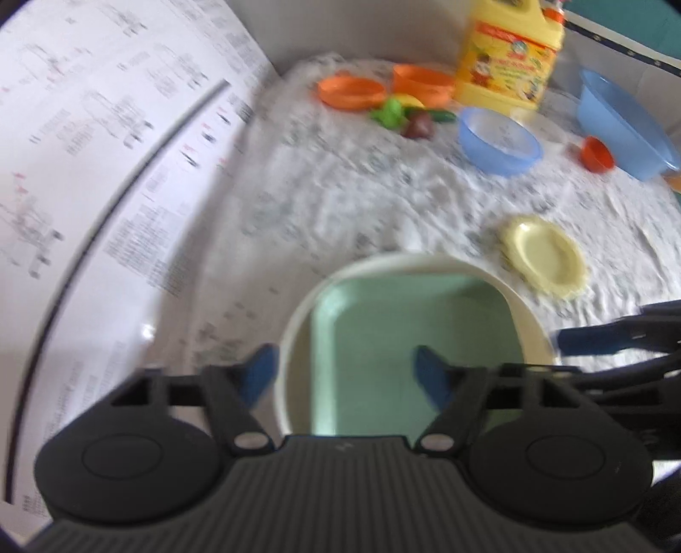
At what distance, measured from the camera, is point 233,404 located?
0.075 m

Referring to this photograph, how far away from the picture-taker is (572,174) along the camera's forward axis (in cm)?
35.0

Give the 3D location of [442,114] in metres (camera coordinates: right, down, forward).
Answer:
(0.133, -0.213, 0.371)

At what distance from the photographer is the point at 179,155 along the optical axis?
0.288m

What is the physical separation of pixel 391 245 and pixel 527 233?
0.143m

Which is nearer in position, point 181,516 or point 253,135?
point 181,516

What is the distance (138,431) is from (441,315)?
0.199 meters

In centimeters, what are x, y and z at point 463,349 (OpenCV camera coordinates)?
(8.2, 5.3, 20.1)

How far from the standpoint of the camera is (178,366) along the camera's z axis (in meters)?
0.220

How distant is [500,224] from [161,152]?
0.347m

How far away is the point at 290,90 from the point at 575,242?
433 millimetres

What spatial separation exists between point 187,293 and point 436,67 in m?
0.554

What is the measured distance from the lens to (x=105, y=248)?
0.682ft

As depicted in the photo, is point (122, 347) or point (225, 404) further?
point (122, 347)

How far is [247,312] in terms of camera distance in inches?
8.80

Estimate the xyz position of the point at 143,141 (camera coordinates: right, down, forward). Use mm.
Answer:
(-200, -131, 251)

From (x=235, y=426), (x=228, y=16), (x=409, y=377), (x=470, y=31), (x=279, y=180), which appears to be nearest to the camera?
(x=235, y=426)

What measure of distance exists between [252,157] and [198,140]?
70mm

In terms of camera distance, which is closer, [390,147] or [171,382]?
[171,382]

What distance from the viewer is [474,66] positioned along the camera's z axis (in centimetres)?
36.7

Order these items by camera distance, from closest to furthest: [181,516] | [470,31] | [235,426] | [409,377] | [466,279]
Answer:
1. [181,516]
2. [235,426]
3. [409,377]
4. [466,279]
5. [470,31]

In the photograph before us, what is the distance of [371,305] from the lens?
22.0 centimetres

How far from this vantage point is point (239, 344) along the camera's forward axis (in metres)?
0.209
